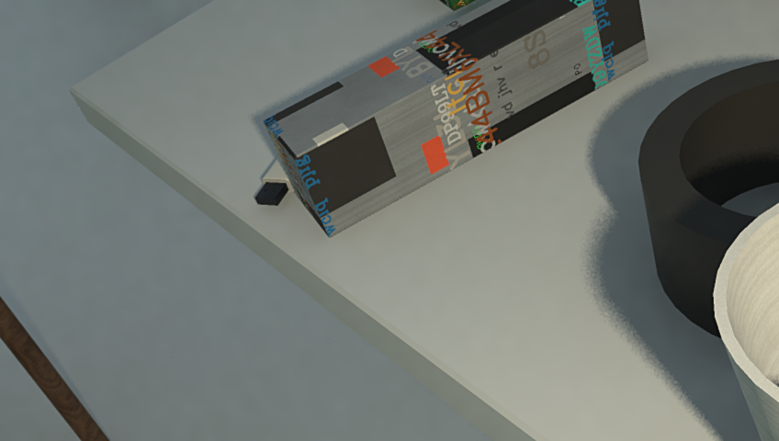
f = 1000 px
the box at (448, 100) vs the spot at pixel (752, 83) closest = spot at pixel (752, 83)
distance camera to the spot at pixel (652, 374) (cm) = 34.2
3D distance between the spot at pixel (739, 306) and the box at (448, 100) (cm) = 20.8
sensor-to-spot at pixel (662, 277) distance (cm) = 36.3
